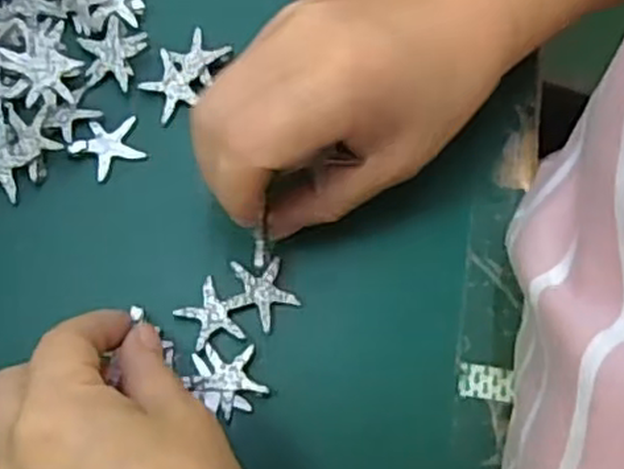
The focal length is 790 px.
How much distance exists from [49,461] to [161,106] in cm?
16.6

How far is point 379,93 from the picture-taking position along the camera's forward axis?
0.836 feet

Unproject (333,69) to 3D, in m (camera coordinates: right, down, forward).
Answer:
(0.006, -0.050, 0.248)

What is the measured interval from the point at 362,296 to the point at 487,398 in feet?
0.205

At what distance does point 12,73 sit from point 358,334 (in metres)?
0.175

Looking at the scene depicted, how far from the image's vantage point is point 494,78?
11.31 inches

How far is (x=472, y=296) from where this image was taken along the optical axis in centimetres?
31.5

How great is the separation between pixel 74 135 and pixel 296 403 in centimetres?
14.2

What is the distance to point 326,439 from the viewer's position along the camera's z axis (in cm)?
29.7

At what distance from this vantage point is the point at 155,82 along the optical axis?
0.332 meters

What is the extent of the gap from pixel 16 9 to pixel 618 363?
0.893 ft

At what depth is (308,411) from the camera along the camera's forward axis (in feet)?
0.979

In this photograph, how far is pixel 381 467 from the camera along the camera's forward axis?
295 millimetres

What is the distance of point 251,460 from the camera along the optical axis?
0.954 feet

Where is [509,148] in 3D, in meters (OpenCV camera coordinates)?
(0.083, -0.035, 0.337)

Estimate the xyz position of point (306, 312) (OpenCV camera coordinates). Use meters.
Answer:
(-0.002, 0.031, 0.309)

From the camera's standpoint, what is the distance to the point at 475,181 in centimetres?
33.2
